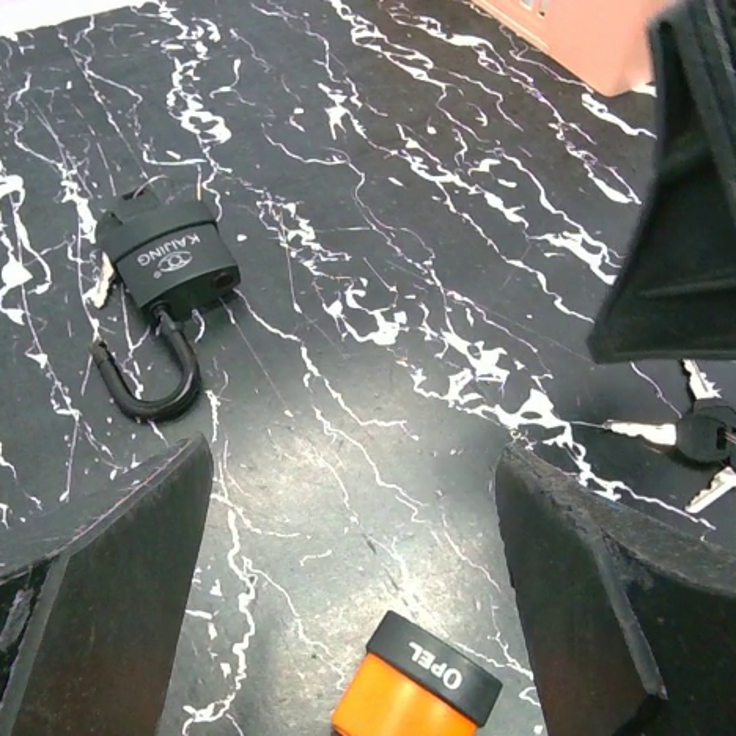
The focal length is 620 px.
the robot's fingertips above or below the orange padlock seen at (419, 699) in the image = Above.
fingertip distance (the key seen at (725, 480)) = 206 mm.
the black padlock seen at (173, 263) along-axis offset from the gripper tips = 153 mm.
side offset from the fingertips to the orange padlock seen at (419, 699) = 22 mm to the right.
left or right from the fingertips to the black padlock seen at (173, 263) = Left.
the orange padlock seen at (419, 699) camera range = 199 mm.
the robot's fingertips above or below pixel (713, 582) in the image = Above.
